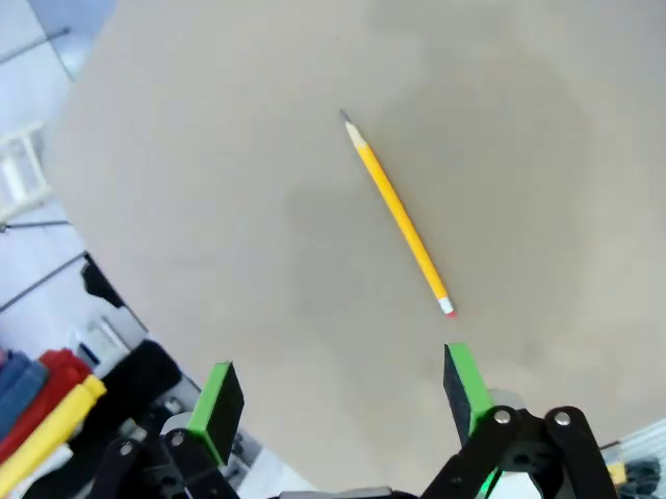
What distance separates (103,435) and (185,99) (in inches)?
50.69

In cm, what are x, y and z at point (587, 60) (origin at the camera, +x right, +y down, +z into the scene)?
(14.4, -11.3, 16.1)

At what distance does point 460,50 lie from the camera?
185 mm

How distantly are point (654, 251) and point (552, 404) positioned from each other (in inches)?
6.24

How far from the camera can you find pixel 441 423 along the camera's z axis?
322 mm

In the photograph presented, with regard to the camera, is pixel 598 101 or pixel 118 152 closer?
pixel 598 101

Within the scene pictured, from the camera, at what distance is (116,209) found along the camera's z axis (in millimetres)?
330

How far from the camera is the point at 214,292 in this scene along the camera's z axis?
0.333 m

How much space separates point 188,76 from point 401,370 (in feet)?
0.948

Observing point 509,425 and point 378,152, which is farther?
point 378,152

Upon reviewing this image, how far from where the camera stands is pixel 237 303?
0.329 m

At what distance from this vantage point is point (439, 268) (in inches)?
9.94

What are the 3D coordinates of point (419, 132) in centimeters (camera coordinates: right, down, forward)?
(5.1, -7.6, 21.6)

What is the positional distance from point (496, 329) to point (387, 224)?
4.46 inches

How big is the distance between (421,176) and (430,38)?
0.279ft

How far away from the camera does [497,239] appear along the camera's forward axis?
230mm

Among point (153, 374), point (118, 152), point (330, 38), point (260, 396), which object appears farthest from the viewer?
point (153, 374)

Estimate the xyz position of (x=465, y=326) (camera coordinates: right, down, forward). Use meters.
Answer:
(0.097, 0.051, 0.267)

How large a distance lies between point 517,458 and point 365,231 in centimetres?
18.8

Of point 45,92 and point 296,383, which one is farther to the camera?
point 45,92

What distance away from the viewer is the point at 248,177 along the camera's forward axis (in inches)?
10.53

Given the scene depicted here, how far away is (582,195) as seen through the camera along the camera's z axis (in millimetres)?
198

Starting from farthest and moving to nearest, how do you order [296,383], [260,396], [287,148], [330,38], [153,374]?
[153,374] > [260,396] > [296,383] > [287,148] > [330,38]
